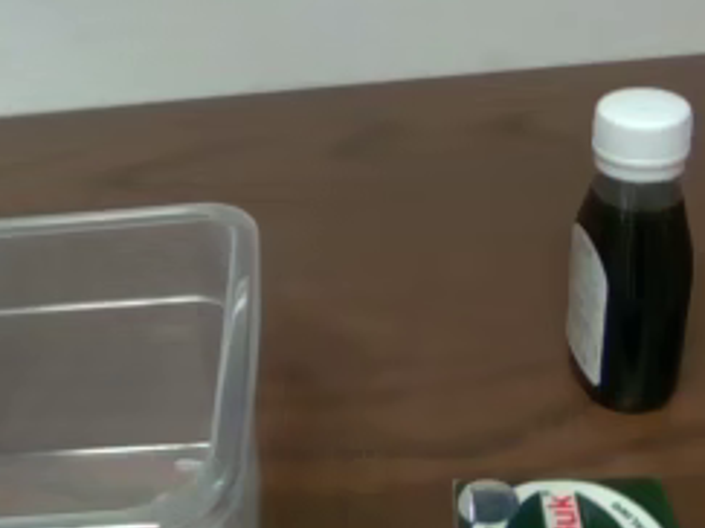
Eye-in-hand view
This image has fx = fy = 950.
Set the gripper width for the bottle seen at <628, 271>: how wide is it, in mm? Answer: 37 millimeters
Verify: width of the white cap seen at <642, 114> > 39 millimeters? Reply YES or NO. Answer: NO
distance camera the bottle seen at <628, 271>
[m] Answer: 0.310 meters
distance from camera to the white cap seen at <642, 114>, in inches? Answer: 11.4 inches
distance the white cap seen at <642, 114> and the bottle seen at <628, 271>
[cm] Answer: 5.4 centimeters
